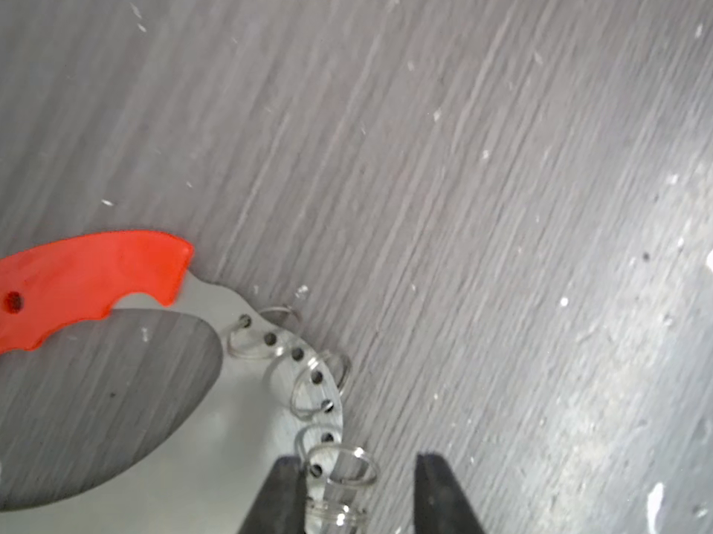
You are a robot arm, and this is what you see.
- What depth does the camera see point (706, 217) at, in inches? Round it.
= 6
- Looking at this photo, what's the depth of point (326, 108), in inches? Round it.
= 6
- Q: distance between point (706, 217) and point (572, 113), in inches? Round it.
= 2
- What's the camera's distance to point (478, 434), in inches? Round it.
= 7
- What's the 3D distance point (71, 463) to point (326, 108), in inches? Round it.
= 5
- Estimate the distance between the camera and point (71, 463). Give it in inches. Round it.
= 7
